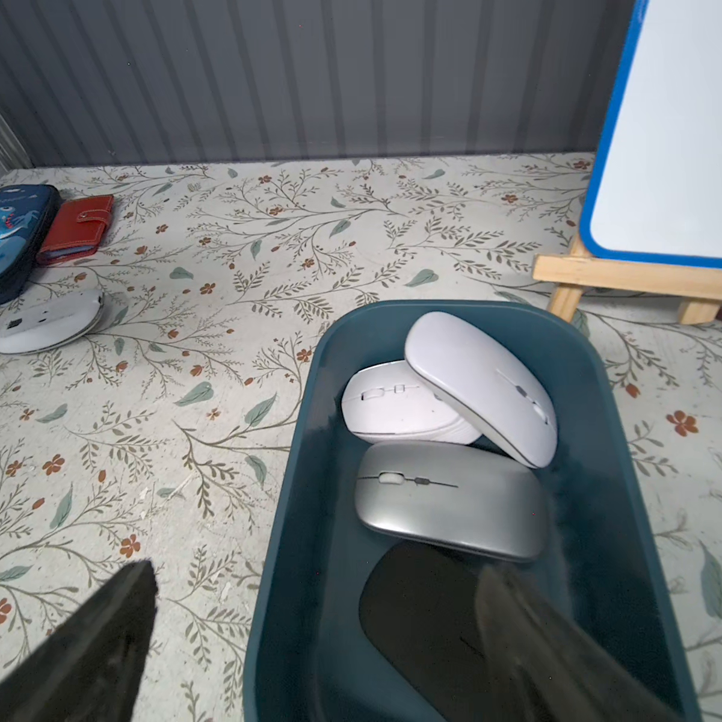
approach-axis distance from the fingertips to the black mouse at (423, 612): 7 centimeters
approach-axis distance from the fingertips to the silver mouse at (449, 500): 11 centimeters
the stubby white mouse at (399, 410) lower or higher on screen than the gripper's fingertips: higher
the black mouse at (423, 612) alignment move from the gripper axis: 5 centimeters to the right, 12 centimeters down
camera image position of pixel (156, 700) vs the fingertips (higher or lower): lower
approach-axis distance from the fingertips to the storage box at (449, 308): 19 centimeters
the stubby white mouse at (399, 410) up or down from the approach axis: down
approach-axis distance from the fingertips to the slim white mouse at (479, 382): 15 centimeters
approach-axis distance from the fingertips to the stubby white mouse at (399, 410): 16 centimeters
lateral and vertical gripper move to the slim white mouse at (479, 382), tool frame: 9 centimeters to the right, 3 centimeters down
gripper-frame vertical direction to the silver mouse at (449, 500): down
